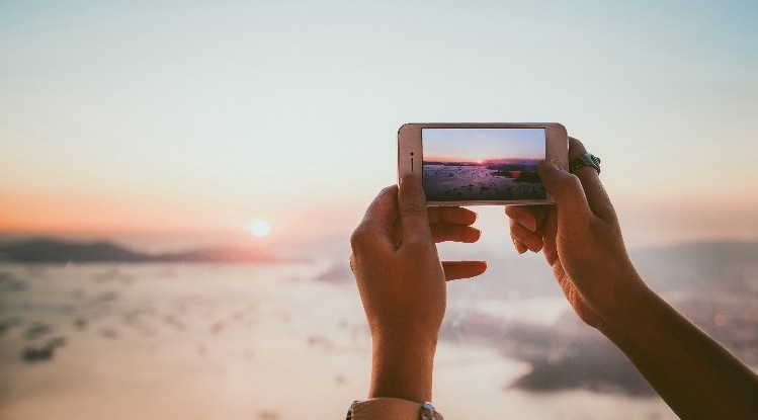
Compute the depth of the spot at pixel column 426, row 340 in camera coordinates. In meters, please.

0.357 meters or so.

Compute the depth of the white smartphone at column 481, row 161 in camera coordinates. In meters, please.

0.501 meters or so.

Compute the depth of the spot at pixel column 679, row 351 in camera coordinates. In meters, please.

0.404 meters or so.

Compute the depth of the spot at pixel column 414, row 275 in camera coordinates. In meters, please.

0.371 meters or so.

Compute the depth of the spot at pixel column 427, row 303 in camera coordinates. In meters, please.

0.368 meters or so.

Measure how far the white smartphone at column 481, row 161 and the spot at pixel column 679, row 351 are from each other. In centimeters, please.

Just about 18.3 centimeters.

